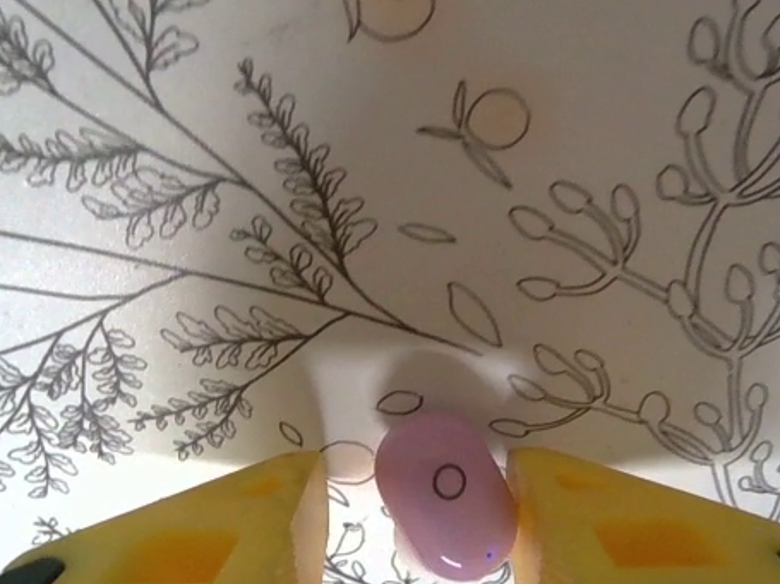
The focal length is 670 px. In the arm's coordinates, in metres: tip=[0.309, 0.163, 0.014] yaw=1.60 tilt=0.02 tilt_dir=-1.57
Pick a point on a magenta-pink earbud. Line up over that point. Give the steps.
Magenta-pink earbud: at (444, 492)
Spot straight below the gripper: (418, 480)
Gap right in the picture ≈ 0.004 m
Gap up in the picture ≈ 0.001 m
Picture right, in the arm's axes = (cos(yaw), sin(yaw)) = (cos(1.60), sin(1.60)) = (-0.029, 1.000)
Picture up, in the arm's axes = (-sin(yaw), cos(yaw)) = (-1.000, -0.029)
Move = gap right × picture right + gap up × picture up = 0.004 × (-0.029, 1.000) + 0.001 × (-1.000, -0.029) = (-0.001, 0.004) m
Goal = tip + move = (0.309, 0.163) + (-0.001, 0.004) = (0.308, 0.167) m
Distance to move = √((-0.001)² + 0.004²) = 0.004 m
Lined up before moving (within 0.02 m)? 0.004 < 0.02, so yes
